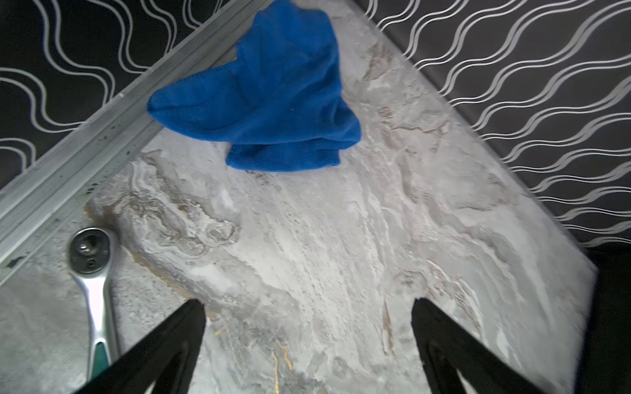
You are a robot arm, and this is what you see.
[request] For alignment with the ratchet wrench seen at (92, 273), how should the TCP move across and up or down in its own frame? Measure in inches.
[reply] 6.0 in left and 1.2 in down.
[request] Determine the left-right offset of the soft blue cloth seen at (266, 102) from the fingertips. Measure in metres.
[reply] 0.043 m left.
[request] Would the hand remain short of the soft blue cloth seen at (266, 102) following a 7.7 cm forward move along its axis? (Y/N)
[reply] Y.
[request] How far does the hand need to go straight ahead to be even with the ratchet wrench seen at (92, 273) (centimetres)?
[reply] 5.0 cm.
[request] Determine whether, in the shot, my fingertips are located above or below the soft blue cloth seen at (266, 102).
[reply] Below.
